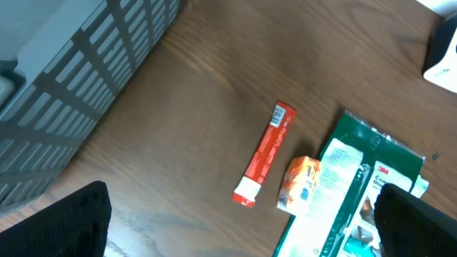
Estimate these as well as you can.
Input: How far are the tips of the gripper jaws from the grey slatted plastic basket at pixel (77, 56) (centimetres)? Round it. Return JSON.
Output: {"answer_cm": 18}
